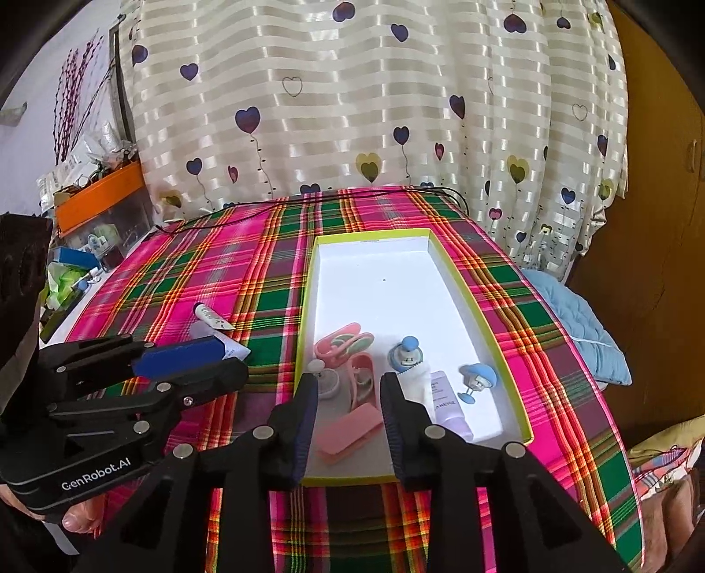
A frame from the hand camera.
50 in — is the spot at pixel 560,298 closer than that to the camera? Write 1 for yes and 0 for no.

1

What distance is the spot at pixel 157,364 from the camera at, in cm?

12.2

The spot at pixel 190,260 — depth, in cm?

40.8

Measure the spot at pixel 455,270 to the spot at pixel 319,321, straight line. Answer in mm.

149

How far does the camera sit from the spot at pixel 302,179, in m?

0.581

